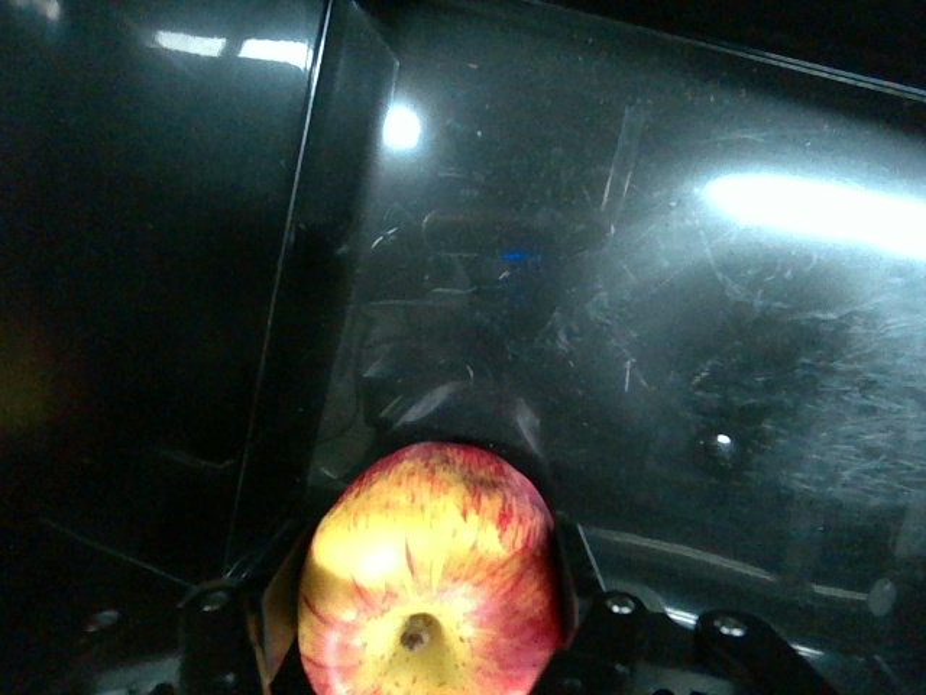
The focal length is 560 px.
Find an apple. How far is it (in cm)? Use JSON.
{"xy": [428, 587], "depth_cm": 12.2}
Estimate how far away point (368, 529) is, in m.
0.127
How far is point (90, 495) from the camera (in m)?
0.209
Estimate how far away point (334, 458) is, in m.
0.191
